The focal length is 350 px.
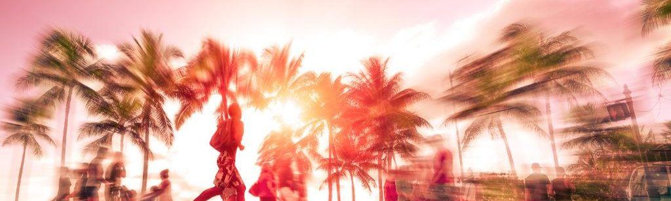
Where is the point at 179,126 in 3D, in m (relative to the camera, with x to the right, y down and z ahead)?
(-6.36, 1.04, 14.15)

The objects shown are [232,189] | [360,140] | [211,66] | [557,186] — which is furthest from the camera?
[360,140]

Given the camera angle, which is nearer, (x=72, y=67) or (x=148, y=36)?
(x=148, y=36)

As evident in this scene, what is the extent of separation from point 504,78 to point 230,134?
10.5ft

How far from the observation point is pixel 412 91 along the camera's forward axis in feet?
66.1

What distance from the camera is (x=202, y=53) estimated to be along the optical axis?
805 cm

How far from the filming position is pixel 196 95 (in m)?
10.6

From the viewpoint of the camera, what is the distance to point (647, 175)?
144 inches

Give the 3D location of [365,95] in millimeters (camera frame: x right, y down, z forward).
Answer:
(1749, -301, 19969)

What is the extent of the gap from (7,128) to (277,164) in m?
24.4

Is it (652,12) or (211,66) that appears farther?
(652,12)

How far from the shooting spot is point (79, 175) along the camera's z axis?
7.23 metres

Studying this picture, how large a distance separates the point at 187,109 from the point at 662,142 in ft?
45.1

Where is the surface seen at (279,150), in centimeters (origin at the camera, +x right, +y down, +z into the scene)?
(-104, 92, 646)

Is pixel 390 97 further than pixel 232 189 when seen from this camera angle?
Yes

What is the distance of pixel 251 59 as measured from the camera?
10336 millimetres

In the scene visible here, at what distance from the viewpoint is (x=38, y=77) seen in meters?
16.7

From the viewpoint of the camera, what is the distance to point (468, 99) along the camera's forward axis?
3.22m

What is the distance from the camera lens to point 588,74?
353cm

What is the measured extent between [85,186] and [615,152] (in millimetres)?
8434

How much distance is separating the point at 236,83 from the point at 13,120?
644 inches

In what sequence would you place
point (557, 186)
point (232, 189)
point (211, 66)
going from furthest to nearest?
point (211, 66)
point (232, 189)
point (557, 186)

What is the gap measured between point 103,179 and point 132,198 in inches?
61.4
